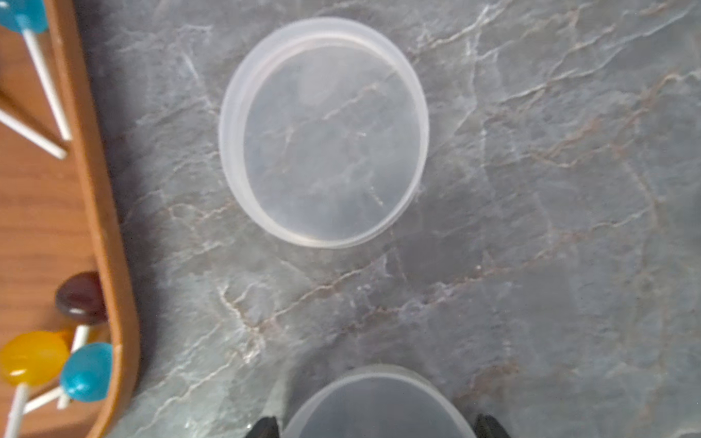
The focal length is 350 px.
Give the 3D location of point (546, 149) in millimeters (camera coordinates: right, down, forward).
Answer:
(54, -18, 94)

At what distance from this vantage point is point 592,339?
8.9 centimetres

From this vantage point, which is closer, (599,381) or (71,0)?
(599,381)

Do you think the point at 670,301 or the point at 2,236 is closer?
the point at 670,301

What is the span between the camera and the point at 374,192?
98 millimetres

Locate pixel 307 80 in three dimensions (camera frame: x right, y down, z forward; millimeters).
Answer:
(-12, -37, 103)

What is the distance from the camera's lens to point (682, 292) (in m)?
0.09

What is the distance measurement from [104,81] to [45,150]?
0.03 metres

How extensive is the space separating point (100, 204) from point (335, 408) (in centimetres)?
8.3

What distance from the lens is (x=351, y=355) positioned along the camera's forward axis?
0.322ft

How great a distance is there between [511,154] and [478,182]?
0.01 m

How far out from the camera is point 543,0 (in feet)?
0.32

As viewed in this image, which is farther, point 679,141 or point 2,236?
point 2,236

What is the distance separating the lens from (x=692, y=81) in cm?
8.9

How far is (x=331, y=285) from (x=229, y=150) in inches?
1.87

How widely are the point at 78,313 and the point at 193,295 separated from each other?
27 millimetres

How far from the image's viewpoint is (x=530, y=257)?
0.09 metres

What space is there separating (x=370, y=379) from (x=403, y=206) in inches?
1.82

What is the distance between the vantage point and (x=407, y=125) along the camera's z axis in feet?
0.32

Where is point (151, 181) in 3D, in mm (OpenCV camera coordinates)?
(-60, -10, 111)

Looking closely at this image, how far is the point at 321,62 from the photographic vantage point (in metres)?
0.10
